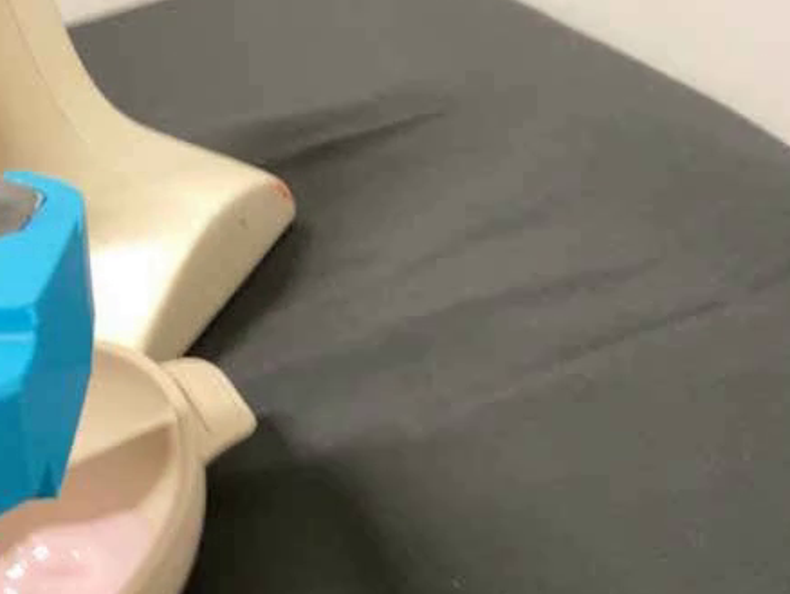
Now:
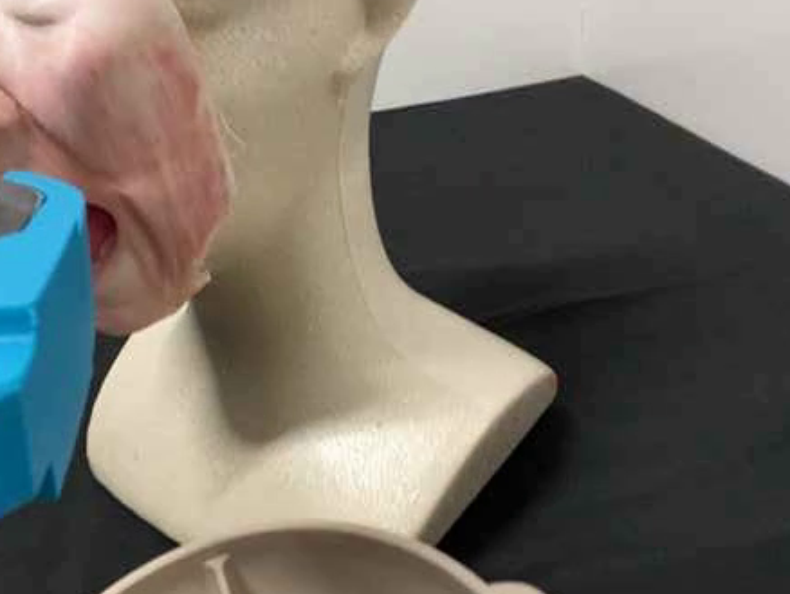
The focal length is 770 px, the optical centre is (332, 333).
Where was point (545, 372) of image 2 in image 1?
[272, 188]
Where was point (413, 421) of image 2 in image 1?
[133, 238]
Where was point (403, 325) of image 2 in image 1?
[123, 152]
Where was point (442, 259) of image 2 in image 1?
[231, 118]
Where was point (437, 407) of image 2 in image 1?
[156, 223]
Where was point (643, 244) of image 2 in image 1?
[413, 84]
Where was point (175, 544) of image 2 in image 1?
out of view
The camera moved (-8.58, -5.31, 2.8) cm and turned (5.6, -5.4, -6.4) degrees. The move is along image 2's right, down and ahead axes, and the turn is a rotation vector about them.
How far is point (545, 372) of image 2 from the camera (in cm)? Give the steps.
Match in image 1: (272, 188)
Lens distortion: small
With the camera's turn undone = (272, 188) rotated by (-5.6, 5.4, 6.4) degrees = (357, 263)
Disparity in x = 357 - 545 = -188 px
Pixels from centre = 357 - 332 = 25 px
Depth = (focal length · move right - pixels from centre · move ahead) / disparity = (770 · (-8.58) - 25 · 2.8) / (-188) = (-6606.6 - 70) / (-188) = -6676.6 / (-188) = 35.5 cm
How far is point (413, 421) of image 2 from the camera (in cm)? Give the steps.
Match in image 1: (133, 238)
Lens distortion: small
With the camera's turn undone = (133, 238) rotated by (-5.6, 5.4, 6.4) degrees = (217, 298)
Disparity in x = 217 - 413 = -196 px
Pixels from centre = 217 - 332 = -115 px
Depth = (focal length · move right - pixels from centre · move ahead) / disparity = (770 · (-8.58) - (-115) · 2.8) / (-196) = (-6606.6 - (-322)) / (-196) = -6284.6 / (-196) = 32.1 cm
